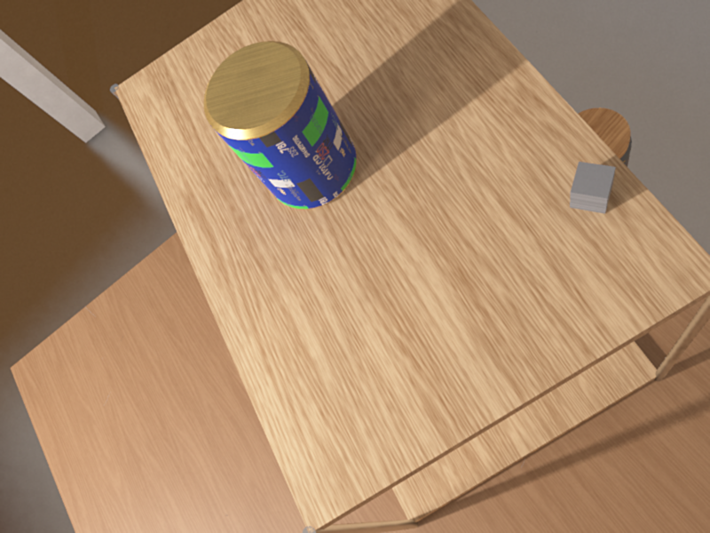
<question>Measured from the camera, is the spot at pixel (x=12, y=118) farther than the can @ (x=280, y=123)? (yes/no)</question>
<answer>yes</answer>
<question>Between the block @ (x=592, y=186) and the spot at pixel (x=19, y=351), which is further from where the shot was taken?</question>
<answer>the spot at pixel (x=19, y=351)</answer>
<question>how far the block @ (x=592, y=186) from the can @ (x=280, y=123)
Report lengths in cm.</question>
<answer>20.0 cm</answer>
